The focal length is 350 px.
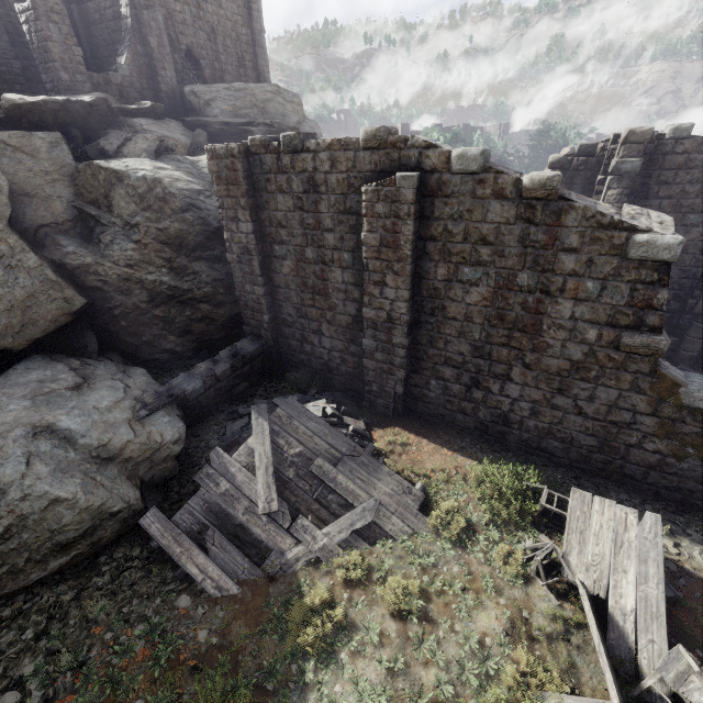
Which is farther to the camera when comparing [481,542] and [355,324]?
[355,324]

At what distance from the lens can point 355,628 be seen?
587cm

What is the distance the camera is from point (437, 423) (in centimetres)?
1070

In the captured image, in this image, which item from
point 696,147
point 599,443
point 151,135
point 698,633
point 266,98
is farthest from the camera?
point 266,98

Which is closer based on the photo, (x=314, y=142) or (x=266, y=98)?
(x=314, y=142)

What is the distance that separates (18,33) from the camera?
1769 centimetres

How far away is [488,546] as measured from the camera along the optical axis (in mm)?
7211

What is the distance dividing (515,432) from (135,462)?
951 centimetres

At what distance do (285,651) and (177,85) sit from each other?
26505mm

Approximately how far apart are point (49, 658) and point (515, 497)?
8.87 meters

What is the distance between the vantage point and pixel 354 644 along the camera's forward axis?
18.5 feet

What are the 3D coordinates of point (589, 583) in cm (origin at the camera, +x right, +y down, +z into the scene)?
(424, 414, 626)

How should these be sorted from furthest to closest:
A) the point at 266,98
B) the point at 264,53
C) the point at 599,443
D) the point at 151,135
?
the point at 264,53 → the point at 266,98 → the point at 151,135 → the point at 599,443

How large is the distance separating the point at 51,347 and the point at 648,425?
16646 millimetres

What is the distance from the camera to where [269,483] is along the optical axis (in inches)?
293

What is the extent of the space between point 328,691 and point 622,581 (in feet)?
17.2

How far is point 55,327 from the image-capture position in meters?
10.9

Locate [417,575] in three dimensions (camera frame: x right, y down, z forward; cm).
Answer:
(126, 424, 666)

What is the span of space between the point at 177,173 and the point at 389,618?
14805 mm

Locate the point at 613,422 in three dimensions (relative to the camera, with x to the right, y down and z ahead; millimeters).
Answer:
(6056, 1638, 8125)

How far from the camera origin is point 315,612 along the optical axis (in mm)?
6078

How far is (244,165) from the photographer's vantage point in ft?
31.7

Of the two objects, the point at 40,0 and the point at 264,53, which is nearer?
the point at 40,0
